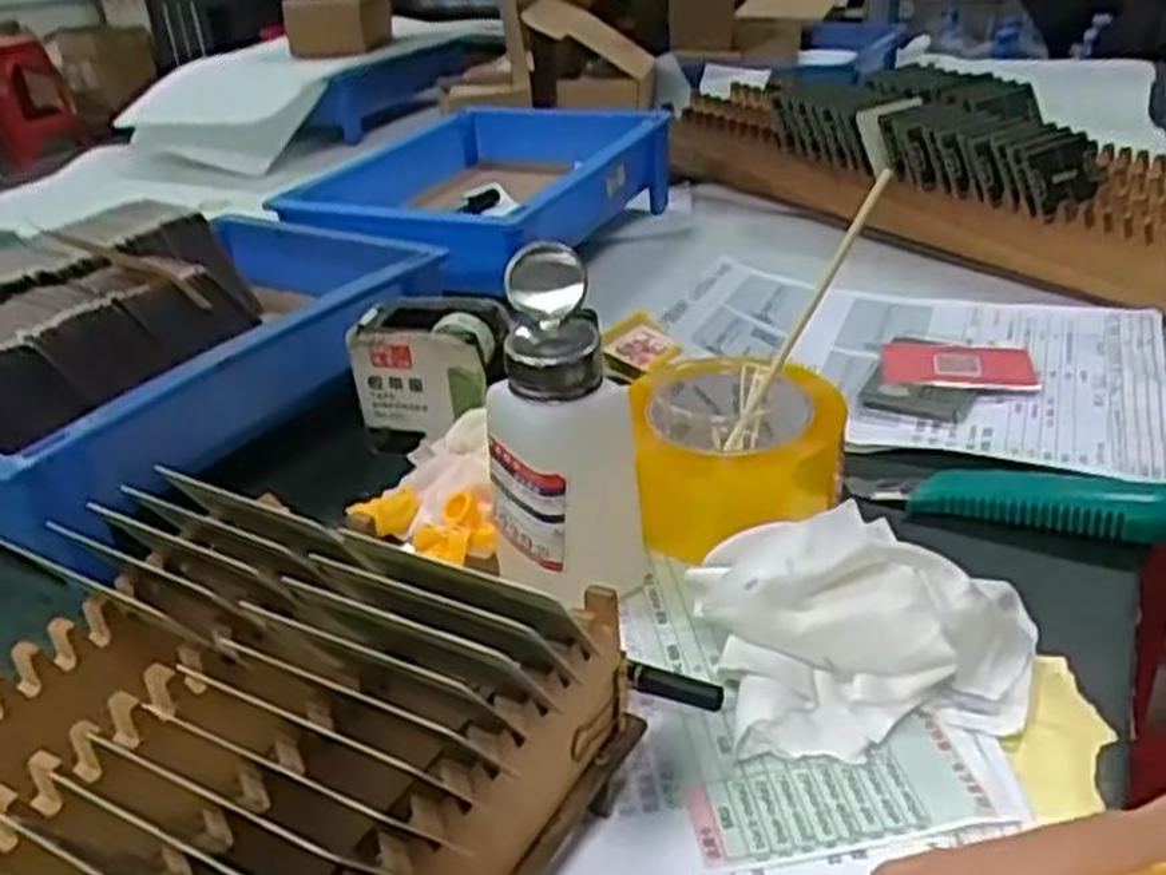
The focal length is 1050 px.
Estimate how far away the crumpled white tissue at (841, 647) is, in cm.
40.6
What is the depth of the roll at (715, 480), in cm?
51.6
